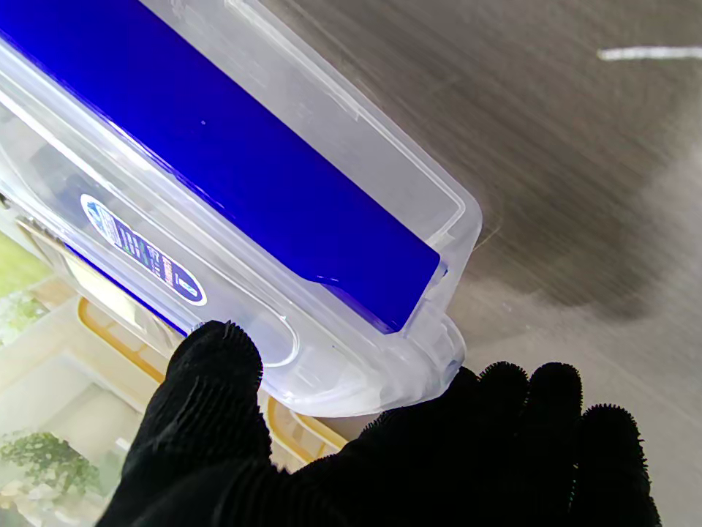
Who's farther from the camera here, point column 157, row 71 or point column 427, row 171?
point column 427, row 171
Find the depth of point column 659, row 99. In meters, please.
0.093 m
Which is farther out, point column 276, row 151 or point column 421, row 166?
point column 421, row 166
Under 0.047 m from the camera, point column 311, row 236? Write 1 for yes and 0 for no.
0
